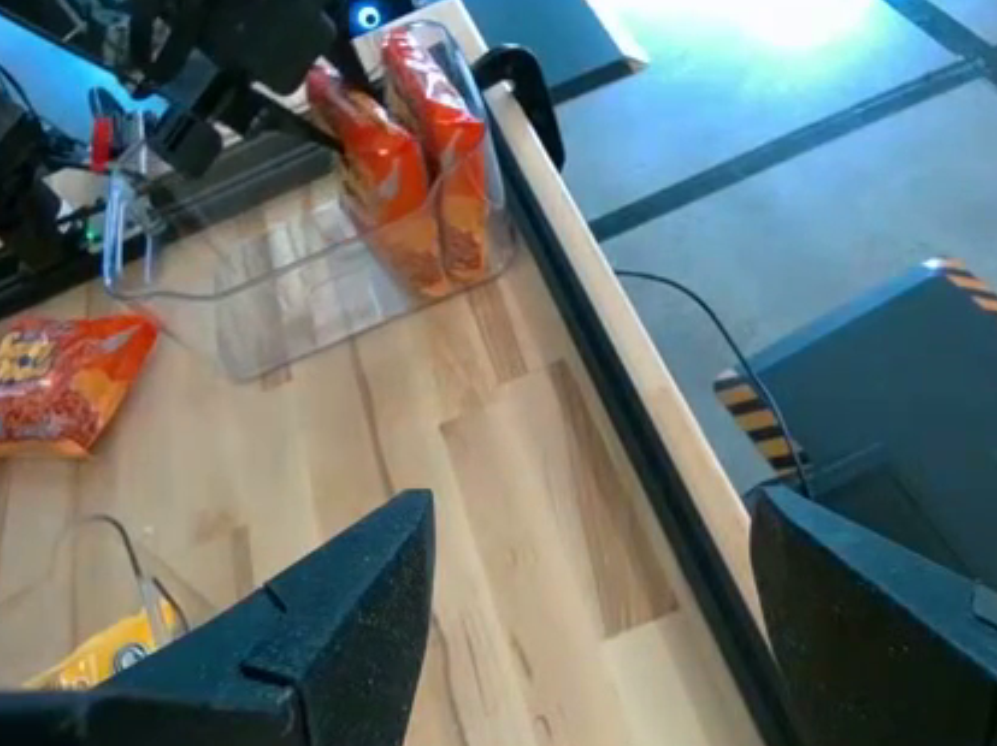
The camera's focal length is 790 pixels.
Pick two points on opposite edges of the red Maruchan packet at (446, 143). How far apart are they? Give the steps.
Actual size ≈ 16.7 cm
Opposite edges: (408, 32), (488, 262)
Size in pixels = √((488 - 408)² + (262 - 32)²) = 244 px
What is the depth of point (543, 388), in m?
0.480
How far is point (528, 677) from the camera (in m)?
0.386
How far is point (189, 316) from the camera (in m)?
0.601
